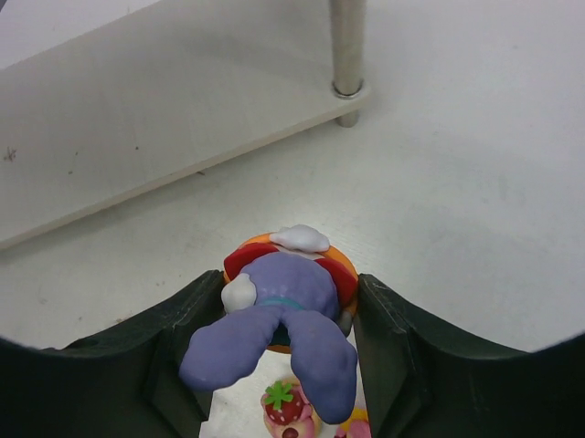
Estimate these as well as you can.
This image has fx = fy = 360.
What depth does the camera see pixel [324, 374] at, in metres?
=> Approx. 0.082 m
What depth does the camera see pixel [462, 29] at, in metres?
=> Approx. 0.395 m
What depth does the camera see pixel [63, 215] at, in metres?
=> Approx. 0.348 m
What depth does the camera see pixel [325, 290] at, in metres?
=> Approx. 0.116 m
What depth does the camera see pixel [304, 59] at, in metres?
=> Approx. 0.342 m
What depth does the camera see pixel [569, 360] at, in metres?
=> Approx. 0.036 m
